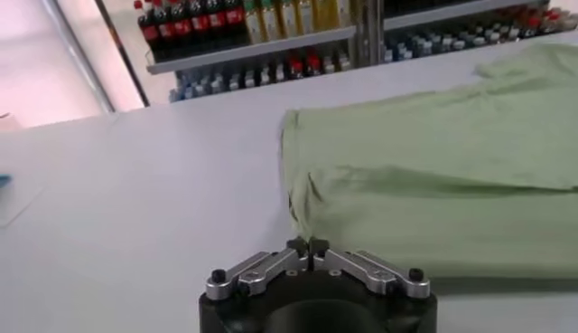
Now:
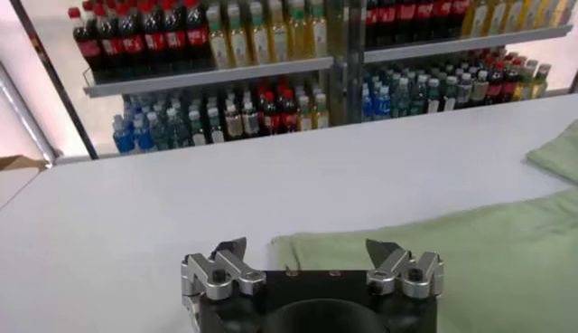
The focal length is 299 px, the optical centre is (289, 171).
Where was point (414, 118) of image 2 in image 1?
[396, 64]
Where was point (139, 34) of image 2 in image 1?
[187, 18]
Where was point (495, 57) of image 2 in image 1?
[531, 14]
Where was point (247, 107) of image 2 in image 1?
[279, 77]
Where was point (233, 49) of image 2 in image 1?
[265, 25]
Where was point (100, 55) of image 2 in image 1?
[158, 38]
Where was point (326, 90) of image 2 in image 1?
[355, 59]
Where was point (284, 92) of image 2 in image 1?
[313, 62]
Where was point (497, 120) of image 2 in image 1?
[464, 61]
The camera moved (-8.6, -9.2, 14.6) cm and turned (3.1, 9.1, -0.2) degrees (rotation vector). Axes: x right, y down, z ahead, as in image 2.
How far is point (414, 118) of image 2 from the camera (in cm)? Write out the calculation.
In image 1: (396, 64)
Lens distortion: small
With the camera's turn undone = (396, 64) rotated by (-3.1, -9.1, 0.2) degrees = (344, 86)
Parallax in x = 344 − 414 = -70 px
Pixels from centre = 344 − 289 = 55 px
Depth = (focal length × move right − pixels from centre × move ahead) / parallax = (299 × (-8.6) − 55 × 14.6) / (-70) = (-2571.4 − 803) / (-70) = -3374.4 / (-70) = 48.2 cm
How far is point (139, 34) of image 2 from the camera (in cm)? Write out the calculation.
In image 1: (187, 18)
Lens distortion: small
With the camera's turn undone = (187, 18) rotated by (-3.1, -9.1, 0.2) degrees = (135, 28)
Parallax in y = 28 − 34 = -6 px, too small to triangulate
Depth by eye ≈ 97.7 cm
